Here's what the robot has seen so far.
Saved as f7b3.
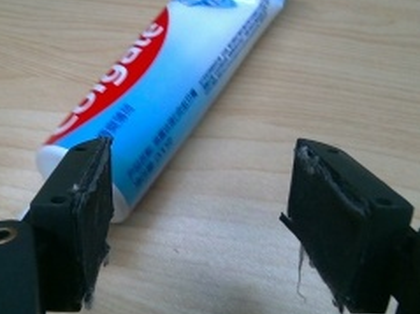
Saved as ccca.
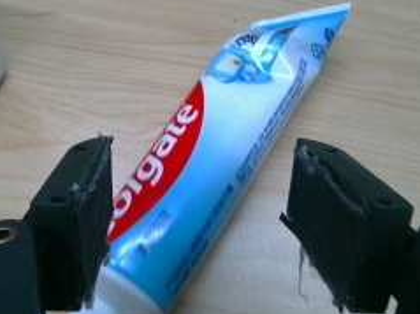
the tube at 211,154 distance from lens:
5.8 inches.
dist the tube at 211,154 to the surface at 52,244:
3.4 inches.
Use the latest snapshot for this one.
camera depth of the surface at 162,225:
5.1 inches.
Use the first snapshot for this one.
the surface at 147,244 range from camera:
5.5 inches.
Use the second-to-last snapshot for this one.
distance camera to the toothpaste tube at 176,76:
5.7 inches.
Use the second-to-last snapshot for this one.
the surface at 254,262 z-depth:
5.5 inches.
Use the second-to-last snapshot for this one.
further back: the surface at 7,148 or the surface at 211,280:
The surface at 7,148.
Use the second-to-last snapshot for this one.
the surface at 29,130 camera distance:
6.5 inches.
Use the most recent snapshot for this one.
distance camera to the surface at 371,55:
9.1 inches.
